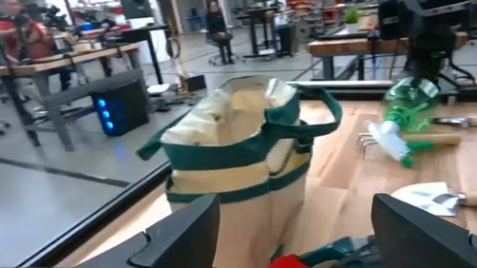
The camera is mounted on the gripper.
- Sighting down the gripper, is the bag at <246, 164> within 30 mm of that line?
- No
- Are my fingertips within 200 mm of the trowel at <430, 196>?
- No
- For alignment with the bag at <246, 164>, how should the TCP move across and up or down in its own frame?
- 29 mm to the left; 30 mm down
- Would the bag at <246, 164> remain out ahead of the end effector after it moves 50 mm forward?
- Yes
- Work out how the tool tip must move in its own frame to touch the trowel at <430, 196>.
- 179 mm to the right; 109 mm down; 230 mm forward
